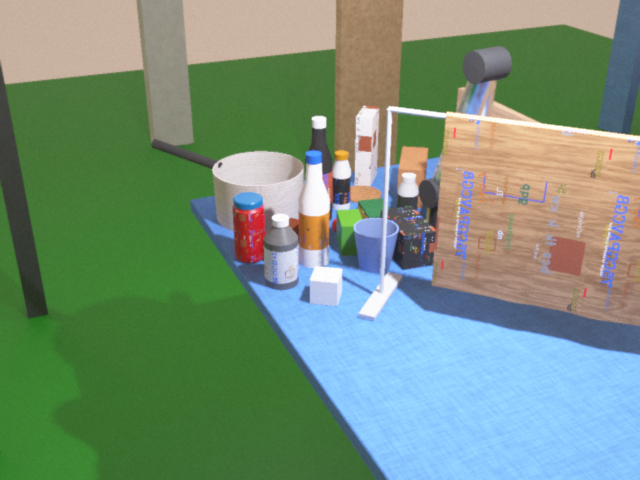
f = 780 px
Between the bottle @ column 281, row 255 and the block @ column 326, row 286, how far is it? (Unit: m)
Approx. 0.10 m.
Tell me whether the spot at pixel column 479, row 234 is closer to the camera than the spot at pixel column 378, row 252. Yes or no?
Yes.
Range to the bottle @ column 281, row 255? (Unit: m)
Approx. 1.44 m.
Compute the depth of the spot at pixel column 346, row 142 in camera coordinates. (Unit: m)
Approx. 2.99 m.
